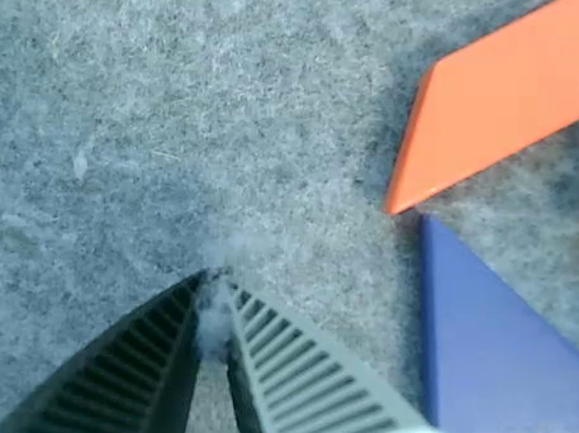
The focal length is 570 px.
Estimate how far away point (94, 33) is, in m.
0.14
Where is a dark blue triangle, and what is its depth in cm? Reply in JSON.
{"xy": [499, 362], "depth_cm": 11.7}
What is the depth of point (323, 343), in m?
0.10
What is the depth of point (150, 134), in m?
0.14
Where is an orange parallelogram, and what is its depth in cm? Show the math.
Location: (512, 85)
Opposite edges: (483, 37), (537, 141)
Span in the image = √((537 − 483)² + (141 − 37)²) = 117 px
True span ≈ 2.4 cm
Depth = focal length × true span / span in the image = 570 × 2.4 / 117 = 11.7 cm
